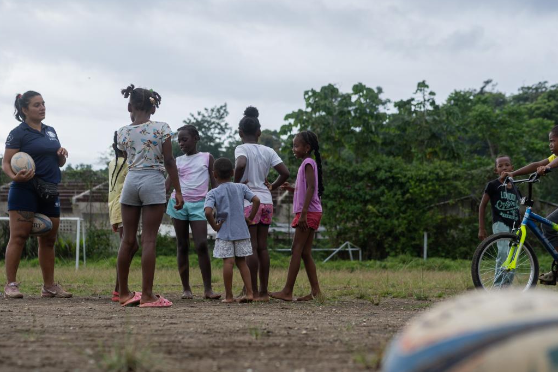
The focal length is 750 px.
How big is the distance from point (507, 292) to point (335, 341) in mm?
2392

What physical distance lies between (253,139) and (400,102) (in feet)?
44.0

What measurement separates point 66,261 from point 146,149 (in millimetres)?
11196

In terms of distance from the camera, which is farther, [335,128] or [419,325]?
[335,128]

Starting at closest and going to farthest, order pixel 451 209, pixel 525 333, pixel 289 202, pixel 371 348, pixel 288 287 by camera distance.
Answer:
pixel 525 333 → pixel 371 348 → pixel 288 287 → pixel 451 209 → pixel 289 202

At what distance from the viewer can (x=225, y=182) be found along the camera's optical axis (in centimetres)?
821

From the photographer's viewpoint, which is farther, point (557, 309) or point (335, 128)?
point (335, 128)

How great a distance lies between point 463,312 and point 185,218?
20.0ft

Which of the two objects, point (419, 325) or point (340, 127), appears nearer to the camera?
point (419, 325)

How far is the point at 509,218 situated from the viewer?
8.97m

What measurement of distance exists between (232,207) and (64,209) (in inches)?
697

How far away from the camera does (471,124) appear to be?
37.7 m

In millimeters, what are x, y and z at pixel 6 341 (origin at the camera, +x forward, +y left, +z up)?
(4818, 1733, -991)

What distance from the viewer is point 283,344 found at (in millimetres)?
4799

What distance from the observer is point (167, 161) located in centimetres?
734

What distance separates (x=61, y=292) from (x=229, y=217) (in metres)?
2.20

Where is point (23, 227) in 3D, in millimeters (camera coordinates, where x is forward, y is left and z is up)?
(8075, 2720, -445)

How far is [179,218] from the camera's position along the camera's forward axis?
331 inches

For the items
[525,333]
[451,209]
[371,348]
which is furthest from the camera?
[451,209]

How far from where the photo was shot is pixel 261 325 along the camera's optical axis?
5705 mm

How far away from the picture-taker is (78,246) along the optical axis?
17.5 metres

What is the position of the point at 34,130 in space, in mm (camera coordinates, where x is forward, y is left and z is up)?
(8229, 2649, 604)

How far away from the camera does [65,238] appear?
60.7 ft
